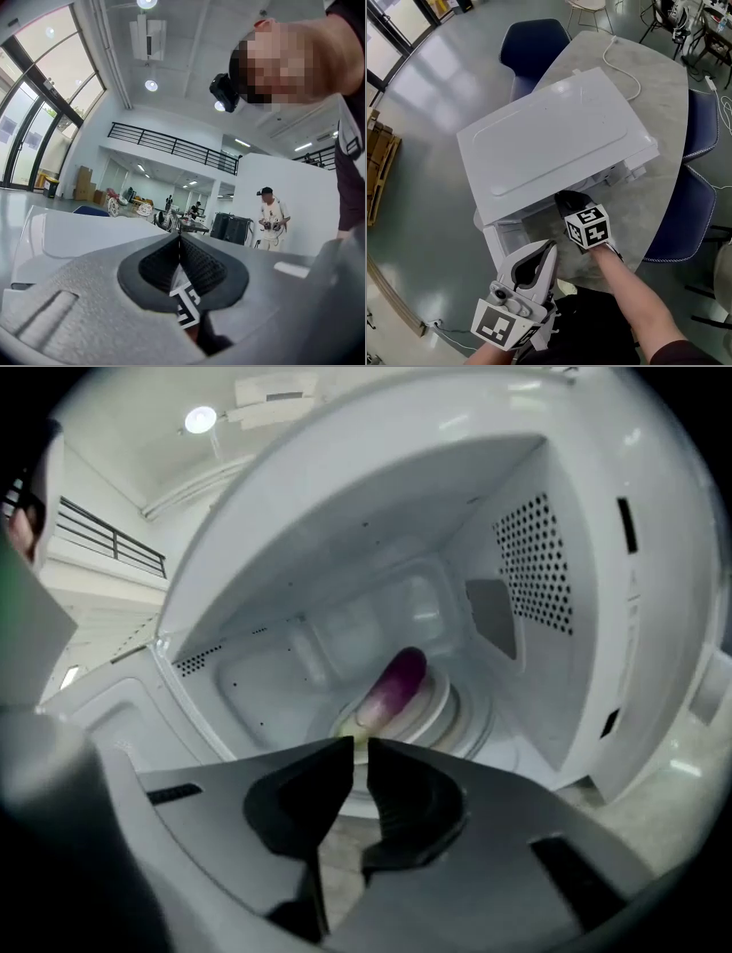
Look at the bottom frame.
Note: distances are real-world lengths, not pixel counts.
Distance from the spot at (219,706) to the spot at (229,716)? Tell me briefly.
Just about 16 millimeters.
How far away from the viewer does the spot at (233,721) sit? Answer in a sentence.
It's 156 millimeters away.
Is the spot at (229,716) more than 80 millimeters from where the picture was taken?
yes
